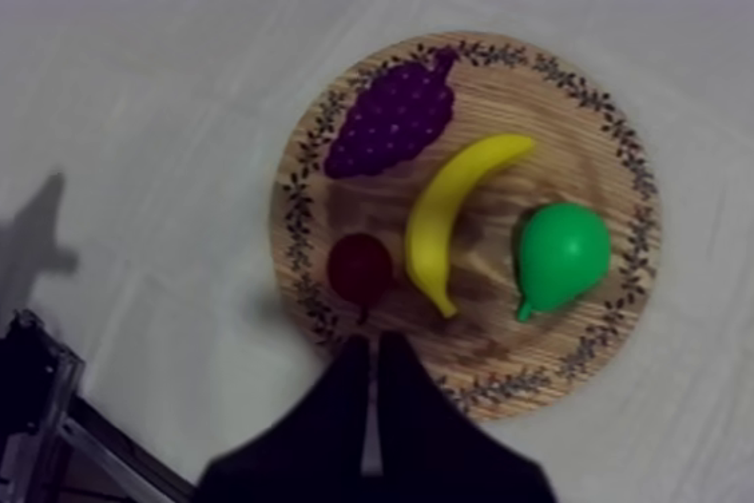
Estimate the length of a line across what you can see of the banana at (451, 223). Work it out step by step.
Actual size: about 12.4 cm
Edges: (420, 291), (492, 135)
Size in the image = sqrt((492 - 420)^2 + (291 - 135)^2) = 172 px
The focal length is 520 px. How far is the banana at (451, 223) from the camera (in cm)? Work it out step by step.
Distance from the camera = focal length * actual size / size in the image = 520 * 12.4 / 172 = 37.5 cm
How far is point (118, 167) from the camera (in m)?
0.430
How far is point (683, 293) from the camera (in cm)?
37.4
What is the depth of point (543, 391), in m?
0.368
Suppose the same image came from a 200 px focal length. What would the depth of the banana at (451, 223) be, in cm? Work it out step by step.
Distance from the camera = focal length * actual size / size in the image = 200 * 12.4 / 172 = 14.4 cm
